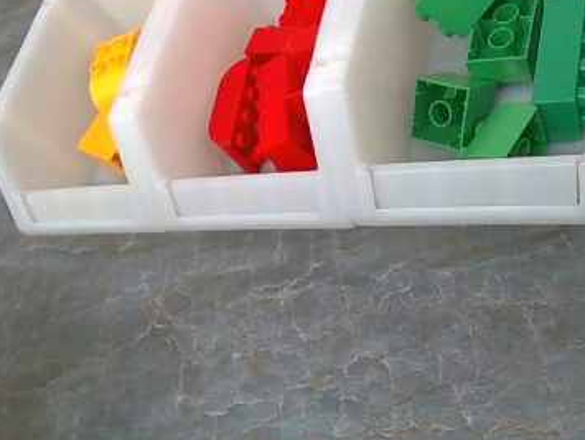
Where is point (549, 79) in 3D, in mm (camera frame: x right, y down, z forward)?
(116, -63, 283)

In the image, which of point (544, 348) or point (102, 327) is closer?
point (544, 348)

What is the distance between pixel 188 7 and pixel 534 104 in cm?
20.4

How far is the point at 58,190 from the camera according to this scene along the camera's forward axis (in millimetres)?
409

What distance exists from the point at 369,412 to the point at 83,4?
1.140ft

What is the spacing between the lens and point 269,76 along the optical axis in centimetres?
37.6

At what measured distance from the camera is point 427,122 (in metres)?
0.329

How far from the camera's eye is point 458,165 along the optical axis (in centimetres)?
27.0

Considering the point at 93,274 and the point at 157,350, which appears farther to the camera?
the point at 93,274

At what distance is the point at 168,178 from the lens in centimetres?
36.1

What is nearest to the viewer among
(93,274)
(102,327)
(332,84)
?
(332,84)

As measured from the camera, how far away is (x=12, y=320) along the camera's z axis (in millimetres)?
448

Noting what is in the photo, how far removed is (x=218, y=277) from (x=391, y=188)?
13.0 centimetres

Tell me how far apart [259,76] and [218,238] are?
0.097 meters

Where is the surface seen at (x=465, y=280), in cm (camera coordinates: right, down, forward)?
(8.1, 2.9, 29.5)

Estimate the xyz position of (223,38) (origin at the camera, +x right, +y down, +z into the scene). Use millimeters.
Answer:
(-40, -108, 402)

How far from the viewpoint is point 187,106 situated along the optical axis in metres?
0.376

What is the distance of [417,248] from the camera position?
31.6 cm

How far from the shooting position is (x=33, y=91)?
17.26 inches

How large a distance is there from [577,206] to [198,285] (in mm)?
217

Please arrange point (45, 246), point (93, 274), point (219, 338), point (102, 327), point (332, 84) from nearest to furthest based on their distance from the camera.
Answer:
point (332, 84) → point (219, 338) → point (102, 327) → point (93, 274) → point (45, 246)

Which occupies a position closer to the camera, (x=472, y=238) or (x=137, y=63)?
(x=472, y=238)

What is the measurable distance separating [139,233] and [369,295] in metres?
0.176
